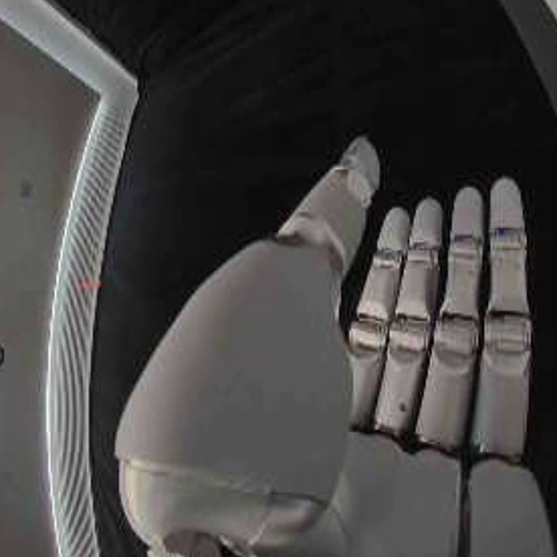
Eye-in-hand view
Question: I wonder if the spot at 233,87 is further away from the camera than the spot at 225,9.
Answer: No

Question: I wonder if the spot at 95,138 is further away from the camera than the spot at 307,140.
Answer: Yes

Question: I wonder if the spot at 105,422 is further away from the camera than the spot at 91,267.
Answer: No

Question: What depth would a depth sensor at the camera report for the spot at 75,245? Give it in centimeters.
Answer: 114.2 cm

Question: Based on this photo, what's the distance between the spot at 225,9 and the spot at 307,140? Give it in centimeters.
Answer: 91.9 cm

